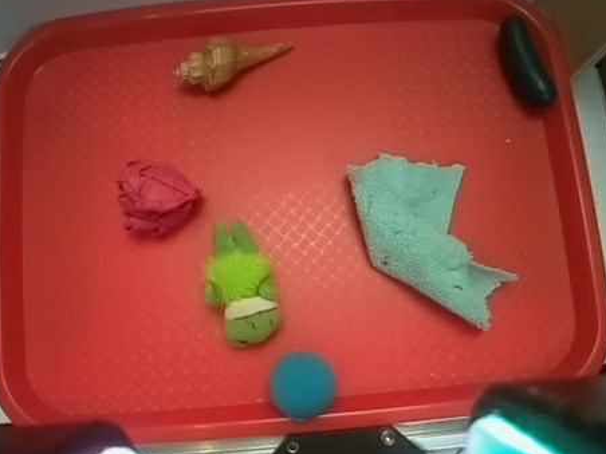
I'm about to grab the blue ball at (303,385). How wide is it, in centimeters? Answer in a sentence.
To grasp the blue ball at (303,385), the gripper must open about 4.1 centimeters.
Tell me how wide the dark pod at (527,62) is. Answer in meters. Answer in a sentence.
The real width of the dark pod at (527,62) is roughly 0.024 meters.
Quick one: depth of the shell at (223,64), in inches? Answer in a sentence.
From the lens, the shell at (223,64) is about 11.9 inches away.
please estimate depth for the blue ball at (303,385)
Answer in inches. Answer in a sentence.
In this image, the depth of the blue ball at (303,385) is roughly 10.6 inches.
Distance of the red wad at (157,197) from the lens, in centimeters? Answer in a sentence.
The distance between the lens and the red wad at (157,197) is 27.4 centimeters.
